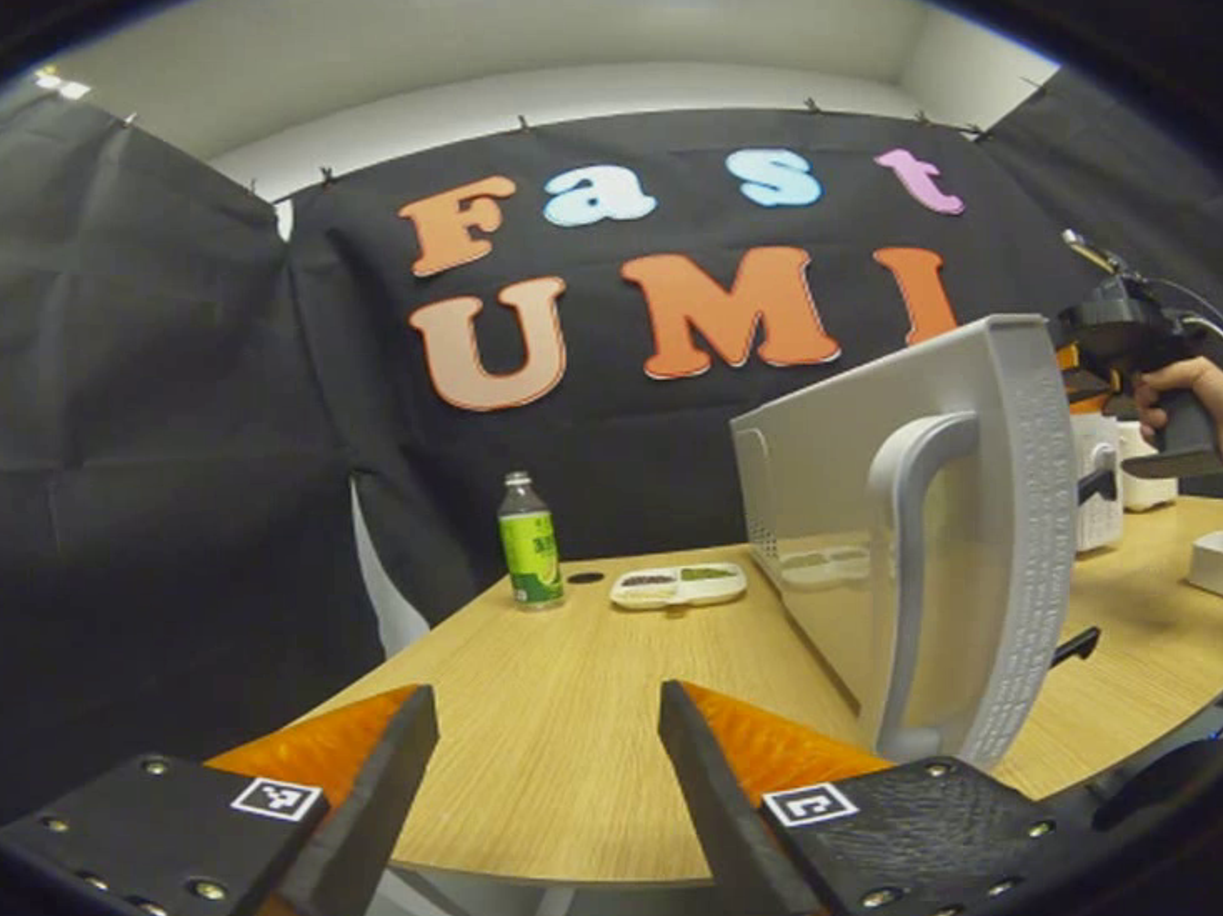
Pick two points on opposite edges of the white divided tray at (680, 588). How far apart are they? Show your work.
True span ≈ 17.2 cm
Opposite edges: (608, 593), (746, 581)
Apparent span = √((746 - 608)² + (593 - 581)²) = 139 px
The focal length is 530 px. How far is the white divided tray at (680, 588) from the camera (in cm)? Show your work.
Depth = focal length · true span / apparent span = 530 · 17.2 / 139 = 65.6 cm
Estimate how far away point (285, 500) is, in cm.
92.6
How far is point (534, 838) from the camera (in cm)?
21.2
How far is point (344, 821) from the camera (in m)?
0.073
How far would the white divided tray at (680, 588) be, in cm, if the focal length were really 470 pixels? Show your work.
Depth = focal length · true span / apparent span = 470 · 17.2 / 139 = 58.2 cm
